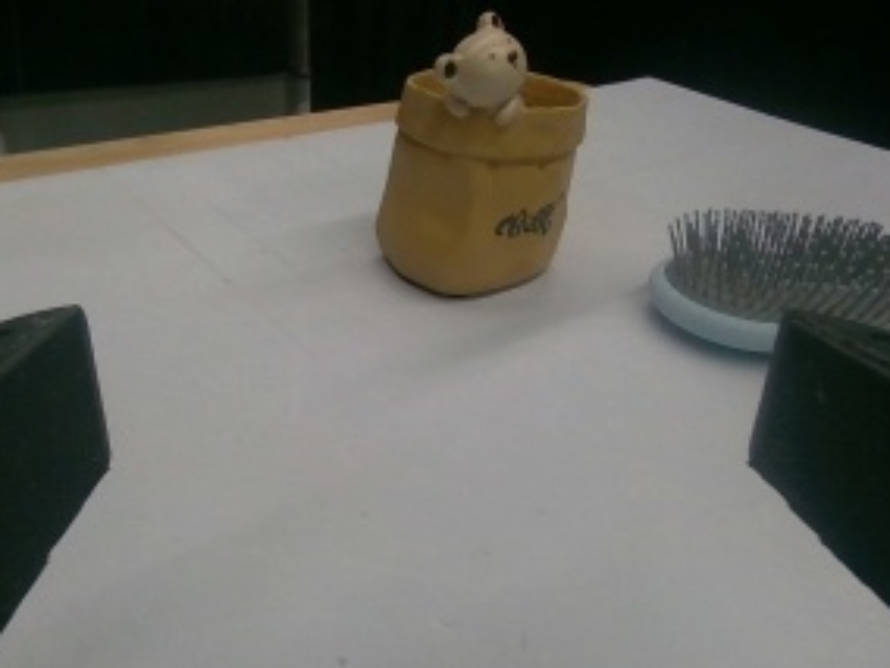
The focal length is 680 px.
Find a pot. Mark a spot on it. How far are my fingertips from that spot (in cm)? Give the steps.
Where the fingertips would meet: at (426, 348), depth ≈ 10.8 cm
Pot: at (484, 180), depth ≈ 25.9 cm
Forward = object depth - fingertip depth = 25.9 - 10.8 = 15.1 cm
Right of the fingertips ≈ 2.9 cm
Down from the fingertips ≈ -7.1 cm
Straight-line distance = √(forward² + right² + down²) = √(15.1² + 2.9² + (-7.1)²) = 16.9 cm
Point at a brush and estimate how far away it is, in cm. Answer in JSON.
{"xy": [813, 274], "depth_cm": 27.0}
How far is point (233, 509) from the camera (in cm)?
18.7
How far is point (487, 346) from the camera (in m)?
0.26
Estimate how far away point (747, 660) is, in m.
0.16
